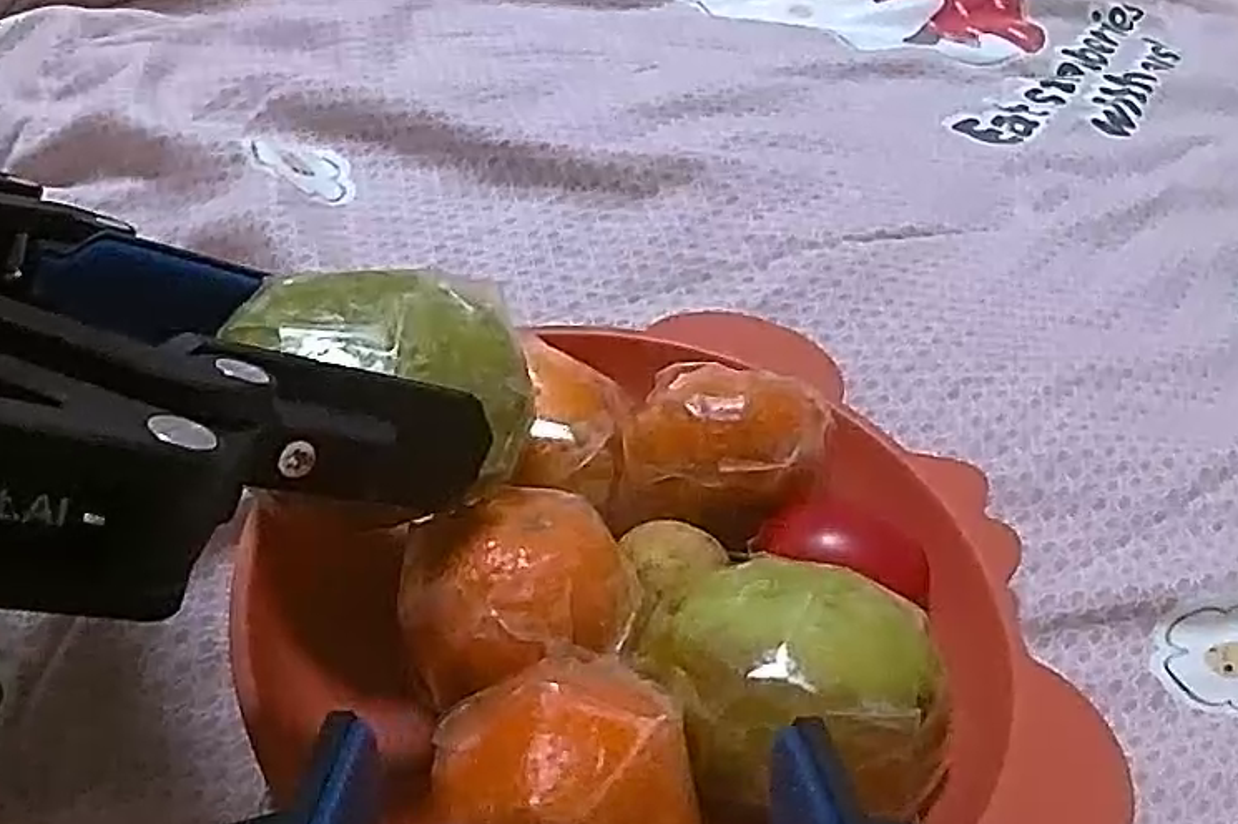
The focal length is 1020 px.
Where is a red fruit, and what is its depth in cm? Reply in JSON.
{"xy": [828, 532], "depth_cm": 18.3}
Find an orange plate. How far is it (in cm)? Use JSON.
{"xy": [1041, 803], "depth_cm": 13.6}
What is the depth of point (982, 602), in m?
0.169
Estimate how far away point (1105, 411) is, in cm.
21.7
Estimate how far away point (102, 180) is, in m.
0.289
